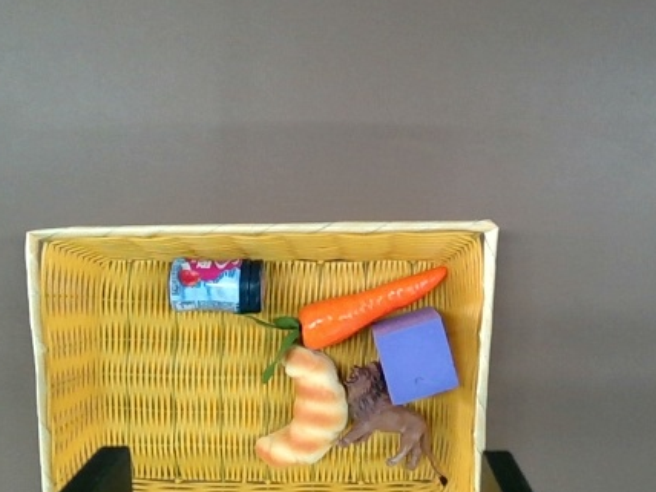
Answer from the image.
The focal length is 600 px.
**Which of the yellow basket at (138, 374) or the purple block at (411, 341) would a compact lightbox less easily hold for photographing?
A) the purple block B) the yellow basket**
B) the yellow basket

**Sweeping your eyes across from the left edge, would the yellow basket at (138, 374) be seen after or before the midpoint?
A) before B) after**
A) before

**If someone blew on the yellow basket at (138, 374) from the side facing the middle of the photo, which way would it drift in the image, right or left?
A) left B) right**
A) left

